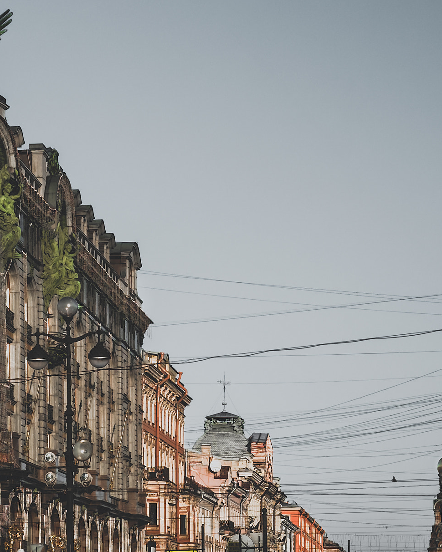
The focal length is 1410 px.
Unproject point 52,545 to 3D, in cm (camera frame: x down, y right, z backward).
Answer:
(1235, -773, -6512)

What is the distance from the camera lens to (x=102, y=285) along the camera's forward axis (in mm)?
79430

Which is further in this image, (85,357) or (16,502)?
(85,357)

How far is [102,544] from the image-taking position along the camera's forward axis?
256 feet

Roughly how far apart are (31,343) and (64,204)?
370 inches

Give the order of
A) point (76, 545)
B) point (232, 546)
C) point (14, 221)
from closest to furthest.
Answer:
point (232, 546) → point (14, 221) → point (76, 545)

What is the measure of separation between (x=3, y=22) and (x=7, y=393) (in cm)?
1606

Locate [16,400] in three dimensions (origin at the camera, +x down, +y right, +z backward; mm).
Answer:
(5360, -8851, -61023)

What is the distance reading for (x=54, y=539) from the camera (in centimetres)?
6467

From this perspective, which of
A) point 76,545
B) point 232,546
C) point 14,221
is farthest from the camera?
point 76,545

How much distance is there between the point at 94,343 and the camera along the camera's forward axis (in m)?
77.6

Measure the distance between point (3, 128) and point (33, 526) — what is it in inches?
705

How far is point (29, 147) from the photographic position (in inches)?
2691

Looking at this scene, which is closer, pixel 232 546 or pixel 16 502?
pixel 232 546

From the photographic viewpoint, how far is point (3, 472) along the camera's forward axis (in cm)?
5780

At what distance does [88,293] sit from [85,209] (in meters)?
5.13

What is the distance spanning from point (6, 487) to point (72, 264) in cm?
1342

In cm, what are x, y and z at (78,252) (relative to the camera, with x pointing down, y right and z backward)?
(-122, -726, -7170)

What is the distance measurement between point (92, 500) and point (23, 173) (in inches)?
781

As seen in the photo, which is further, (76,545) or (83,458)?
(76,545)

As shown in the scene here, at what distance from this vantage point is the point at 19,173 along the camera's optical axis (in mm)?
61164

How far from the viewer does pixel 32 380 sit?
211 feet

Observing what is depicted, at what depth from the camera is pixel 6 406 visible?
59.1 m
